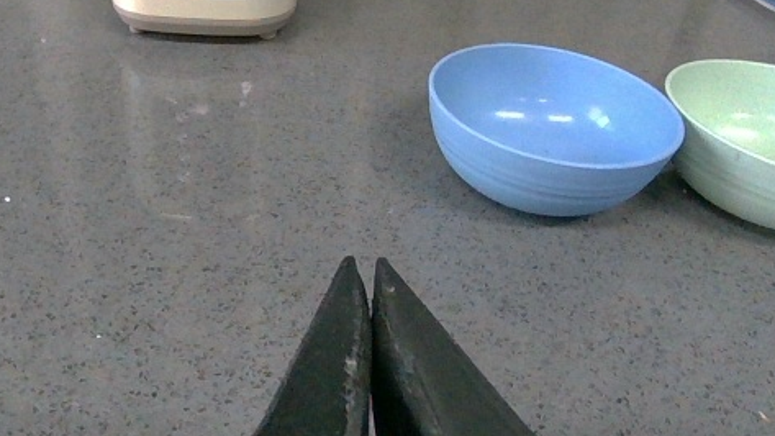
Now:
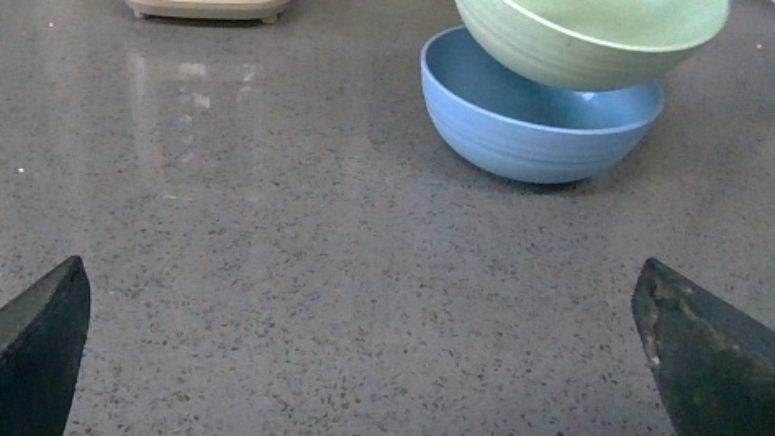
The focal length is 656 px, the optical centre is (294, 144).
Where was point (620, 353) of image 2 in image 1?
[639, 406]
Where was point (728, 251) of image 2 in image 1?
[749, 291]
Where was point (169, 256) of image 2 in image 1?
[161, 296]
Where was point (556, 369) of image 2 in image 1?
[571, 425]
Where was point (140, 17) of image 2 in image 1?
[134, 32]
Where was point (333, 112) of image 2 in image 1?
[334, 136]
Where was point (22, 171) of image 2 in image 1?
[8, 200]
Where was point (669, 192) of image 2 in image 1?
[685, 224]
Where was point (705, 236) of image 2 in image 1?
[724, 274]
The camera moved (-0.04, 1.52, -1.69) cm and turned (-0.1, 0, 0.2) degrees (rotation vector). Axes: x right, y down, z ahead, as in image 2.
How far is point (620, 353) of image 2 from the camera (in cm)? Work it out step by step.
In image 1: (639, 406)
Lens distortion: small
Without the rotation = (639, 406) rotated by (0.1, 0, -0.2) degrees = (640, 403)
Parallax in y = 403 - 353 = 50 px
Pixels from centre = 403 - 144 = 259 px
Depth = (focal length · move down - pixels from centre · move ahead) / parallax = (656 · 1.52 - 259 · (-1.69)) / 50 = (997.12 - (-437.71)) / 50 = 1434.83 / 50 = 28.7 cm
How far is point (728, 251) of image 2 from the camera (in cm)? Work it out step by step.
In image 1: (749, 291)
Lens distortion: small
Without the rotation = (749, 291) rotated by (0.1, 0, -0.2) degrees = (749, 288)
Parallax in y = 288 - 251 = 37 px
Pixels from centre = 288 - 144 = 144 px
Depth = (focal length · move down - pixels from centre · move ahead) / parallax = (656 · 1.52 - 144 · (-1.69)) / 37 = (997.12 - (-243.36)) / 37 = 1240.48 / 37 = 33.5 cm
